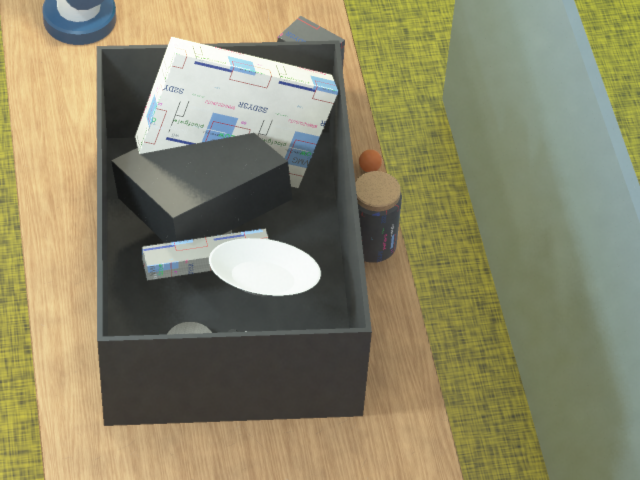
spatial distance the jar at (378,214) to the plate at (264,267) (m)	0.22
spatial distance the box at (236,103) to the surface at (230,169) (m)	0.11
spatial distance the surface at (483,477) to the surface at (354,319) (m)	0.79
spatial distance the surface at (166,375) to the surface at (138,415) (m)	0.11
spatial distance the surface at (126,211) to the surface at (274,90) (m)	0.34
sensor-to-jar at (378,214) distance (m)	3.16
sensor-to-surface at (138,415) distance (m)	3.02
